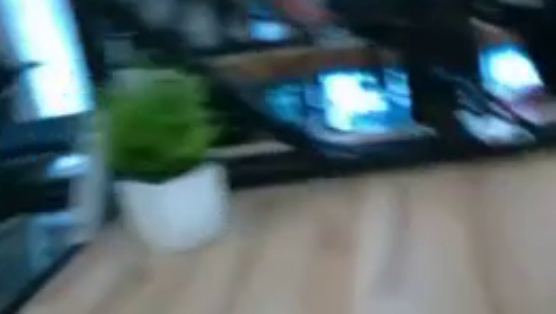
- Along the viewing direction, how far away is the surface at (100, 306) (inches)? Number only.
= 22.2
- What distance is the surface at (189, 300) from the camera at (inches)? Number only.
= 21.4
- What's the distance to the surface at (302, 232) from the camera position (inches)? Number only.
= 25.0
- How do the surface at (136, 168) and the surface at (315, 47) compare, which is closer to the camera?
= surface at (136, 168)
